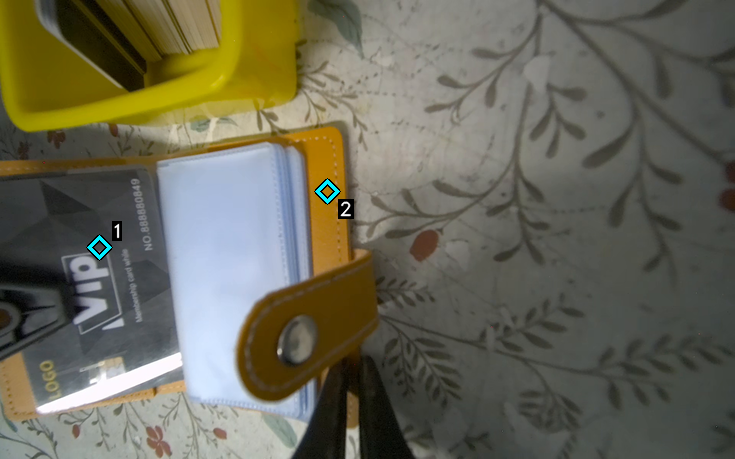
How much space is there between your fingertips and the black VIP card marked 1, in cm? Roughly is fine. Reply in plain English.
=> 11 cm, roughly.
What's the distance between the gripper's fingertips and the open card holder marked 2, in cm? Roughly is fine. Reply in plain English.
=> Distance is 6 cm.
